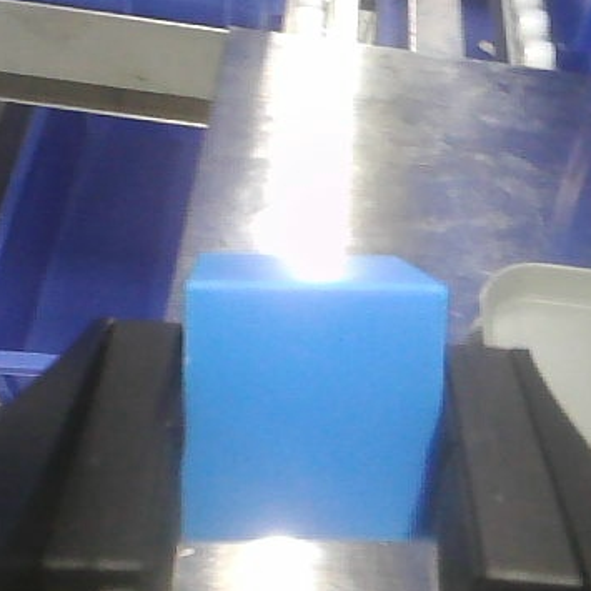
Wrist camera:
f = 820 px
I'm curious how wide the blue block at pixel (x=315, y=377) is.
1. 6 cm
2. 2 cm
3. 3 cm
3
